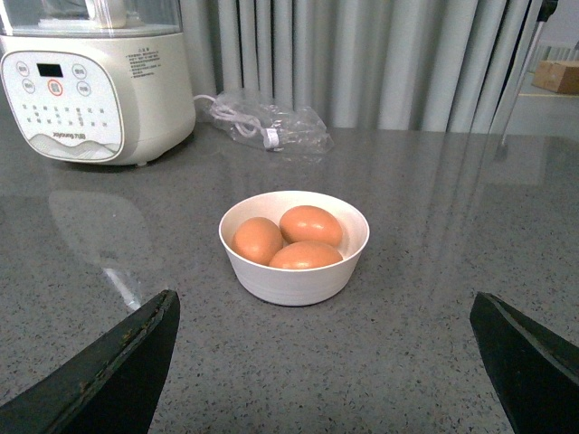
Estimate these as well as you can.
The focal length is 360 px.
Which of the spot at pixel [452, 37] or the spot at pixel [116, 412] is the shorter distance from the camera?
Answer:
The spot at pixel [116, 412].
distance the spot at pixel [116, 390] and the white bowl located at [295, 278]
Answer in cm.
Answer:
~17.7 cm.
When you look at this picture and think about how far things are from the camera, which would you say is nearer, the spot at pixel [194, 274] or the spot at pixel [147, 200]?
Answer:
The spot at pixel [194, 274].
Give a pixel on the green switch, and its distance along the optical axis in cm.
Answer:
No green switch in view, so I can't say.
